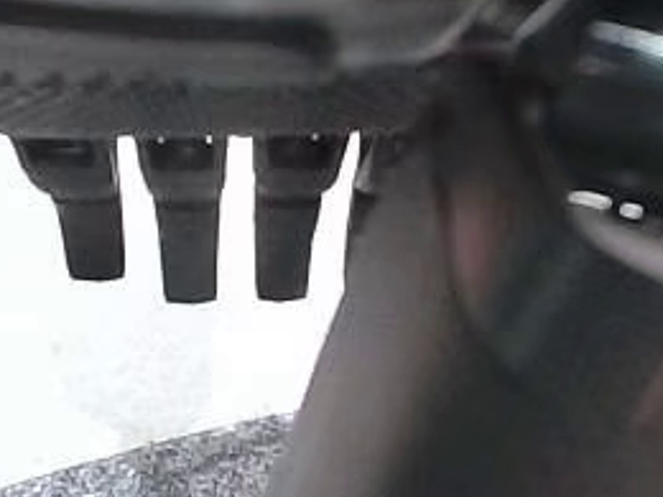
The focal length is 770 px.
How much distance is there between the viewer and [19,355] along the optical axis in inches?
20.20

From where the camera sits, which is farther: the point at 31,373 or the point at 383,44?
the point at 31,373

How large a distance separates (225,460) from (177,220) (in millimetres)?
404

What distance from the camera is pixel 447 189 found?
0.222ft

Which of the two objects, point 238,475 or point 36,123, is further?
point 238,475

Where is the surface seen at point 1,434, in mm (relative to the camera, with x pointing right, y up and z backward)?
(-226, -127, -492)

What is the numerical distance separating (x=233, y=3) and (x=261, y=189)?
90 millimetres

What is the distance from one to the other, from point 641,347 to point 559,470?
0.012 metres

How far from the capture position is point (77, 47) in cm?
6.2

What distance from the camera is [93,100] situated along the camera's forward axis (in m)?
0.073

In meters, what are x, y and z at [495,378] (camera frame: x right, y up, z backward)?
(0.013, -0.011, -0.063)

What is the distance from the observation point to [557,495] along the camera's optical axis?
6.5cm

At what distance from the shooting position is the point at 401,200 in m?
0.074

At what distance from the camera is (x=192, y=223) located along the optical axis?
0.512 ft

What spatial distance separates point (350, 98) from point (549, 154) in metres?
0.018

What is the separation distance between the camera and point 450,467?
0.220 feet

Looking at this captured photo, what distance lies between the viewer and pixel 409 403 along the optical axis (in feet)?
0.226

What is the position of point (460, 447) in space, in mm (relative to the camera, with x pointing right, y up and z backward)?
(11, -17, -66)

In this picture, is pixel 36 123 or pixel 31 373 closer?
pixel 36 123

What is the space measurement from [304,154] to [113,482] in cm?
43.9
